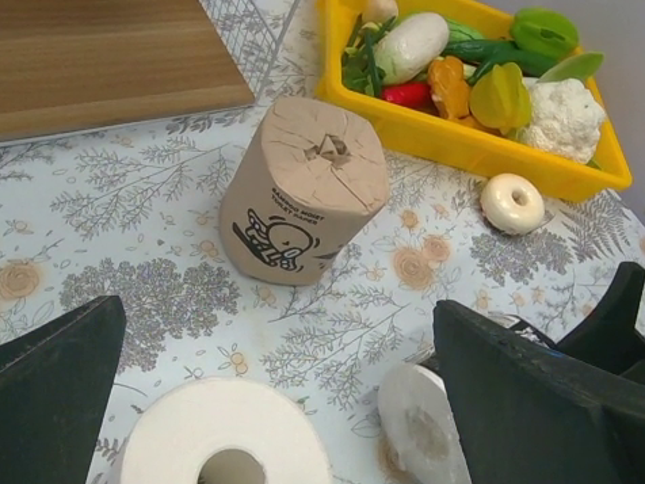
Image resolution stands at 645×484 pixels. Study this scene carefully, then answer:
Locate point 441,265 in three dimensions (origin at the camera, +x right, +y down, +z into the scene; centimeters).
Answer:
(11.3, 2.2, 52.2)

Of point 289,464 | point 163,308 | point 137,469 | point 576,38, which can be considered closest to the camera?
point 137,469

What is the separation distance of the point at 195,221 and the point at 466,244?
10.91 inches

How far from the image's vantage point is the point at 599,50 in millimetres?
716

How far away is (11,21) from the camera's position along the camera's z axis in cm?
44.0

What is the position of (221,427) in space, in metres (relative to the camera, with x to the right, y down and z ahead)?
(-0.051, 0.094, 0.264)

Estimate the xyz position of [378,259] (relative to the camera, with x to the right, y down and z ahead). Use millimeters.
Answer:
(51, 16, 493)

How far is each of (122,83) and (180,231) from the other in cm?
14.9

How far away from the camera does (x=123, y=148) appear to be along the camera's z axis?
1.444 ft

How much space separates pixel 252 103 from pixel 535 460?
471 mm

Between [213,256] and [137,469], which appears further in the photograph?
[213,256]

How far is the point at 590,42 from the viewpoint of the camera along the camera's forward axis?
722mm

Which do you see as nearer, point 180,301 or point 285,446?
point 285,446

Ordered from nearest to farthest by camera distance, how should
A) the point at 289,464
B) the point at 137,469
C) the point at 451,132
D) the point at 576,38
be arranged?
the point at 137,469 → the point at 289,464 → the point at 451,132 → the point at 576,38

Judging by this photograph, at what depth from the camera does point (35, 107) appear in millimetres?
409

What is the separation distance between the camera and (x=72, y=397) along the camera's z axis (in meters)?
0.111

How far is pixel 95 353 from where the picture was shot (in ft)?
0.410

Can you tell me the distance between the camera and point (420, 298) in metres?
0.491

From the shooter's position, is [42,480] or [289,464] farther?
[289,464]

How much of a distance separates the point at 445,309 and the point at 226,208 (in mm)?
295

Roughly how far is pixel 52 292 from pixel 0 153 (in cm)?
12.4

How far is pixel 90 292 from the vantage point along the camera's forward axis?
0.369 m

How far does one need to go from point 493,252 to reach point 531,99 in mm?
188
